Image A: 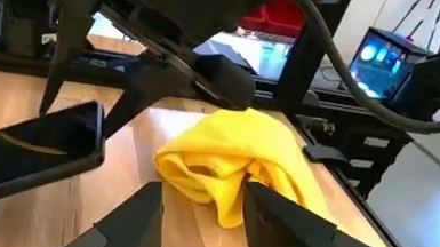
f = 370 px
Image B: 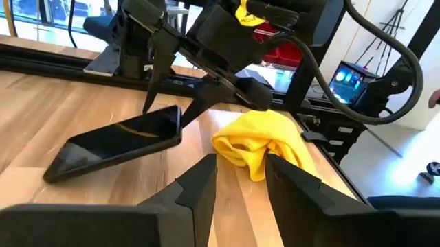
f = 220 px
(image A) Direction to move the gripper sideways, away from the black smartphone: right.
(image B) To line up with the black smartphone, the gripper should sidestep left.
